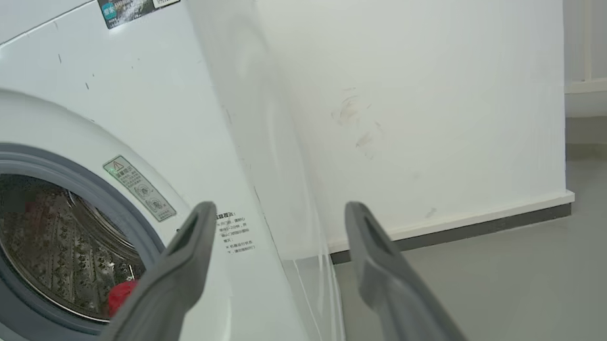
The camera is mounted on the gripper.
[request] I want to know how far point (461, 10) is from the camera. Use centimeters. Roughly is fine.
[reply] 81 cm
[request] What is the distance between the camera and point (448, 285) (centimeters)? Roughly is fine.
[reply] 84 cm
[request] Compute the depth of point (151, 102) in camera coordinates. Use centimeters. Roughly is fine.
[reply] 27 cm
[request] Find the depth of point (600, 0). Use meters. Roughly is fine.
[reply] 1.20 m
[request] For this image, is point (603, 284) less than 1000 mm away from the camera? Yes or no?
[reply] yes
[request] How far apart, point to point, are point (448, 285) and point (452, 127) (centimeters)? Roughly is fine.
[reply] 41 cm
